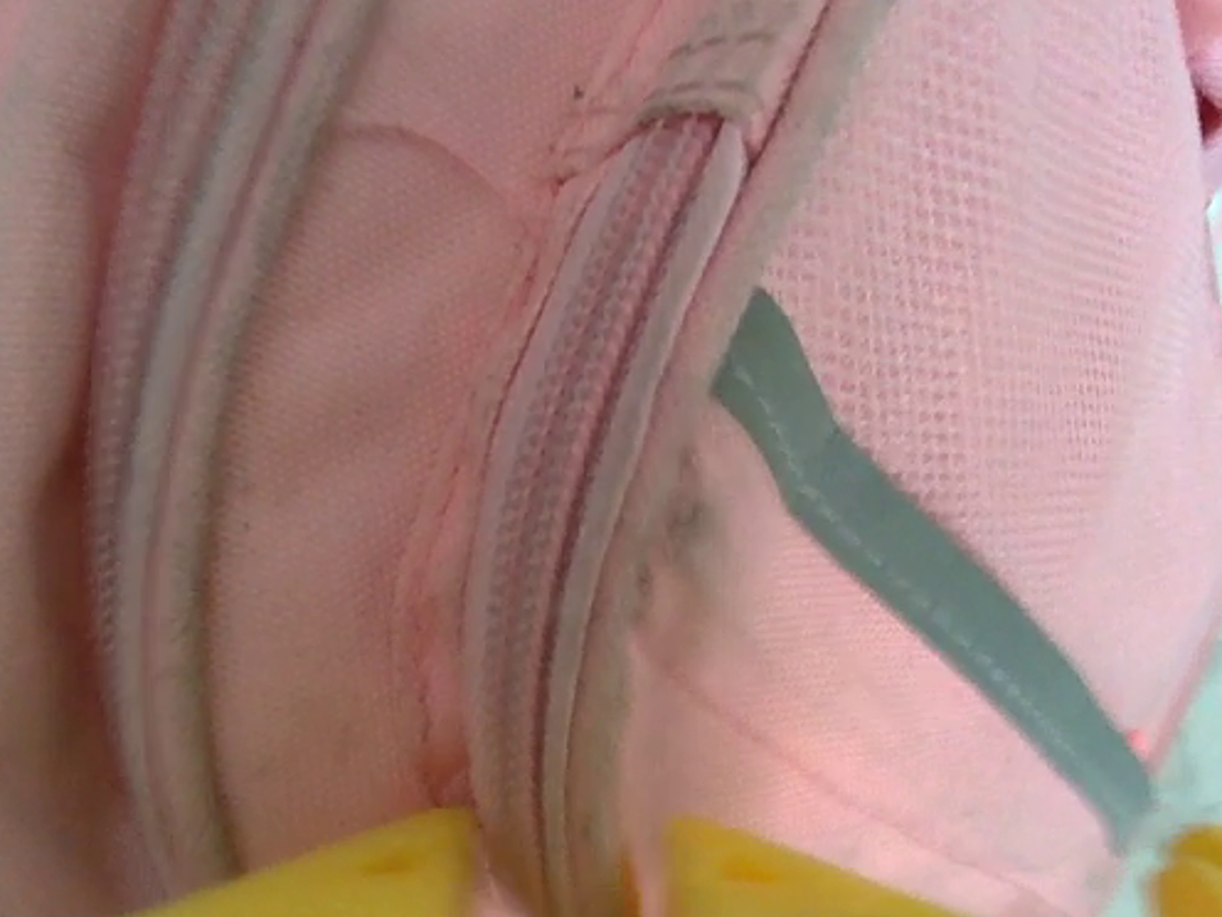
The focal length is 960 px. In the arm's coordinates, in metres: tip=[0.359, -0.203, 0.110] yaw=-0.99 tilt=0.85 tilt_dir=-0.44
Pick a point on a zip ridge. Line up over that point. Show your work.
Zip ridge: at (565, 600)
Going straight down, the gripper lands at: (569, 870)
Gap right in the image ≈ -0.005 m
Gap up in the image ≈ 0.027 m
Image right, in the arm's axes = (cos(yaw), sin(yaw)) = (cos(-0.99), sin(-0.99)) = (0.549, -0.836)
Image up, in the arm's axes = (-sin(yaw), cos(yaw)) = (0.836, 0.549)
Move = gap right * image right + gap up * image up = -0.005 * (0.549, -0.836) + 0.027 * (0.836, 0.549) = (0.020, 0.019) m
Goal = tip + move = (0.359, -0.203) + (0.020, 0.019) = (0.379, -0.184) m
Length of the move = sqrt(0.020^2 + 0.019^2) = 0.028 m
Lined up before the move (within 0.02 m)? 0.028 >= 0.02, so no
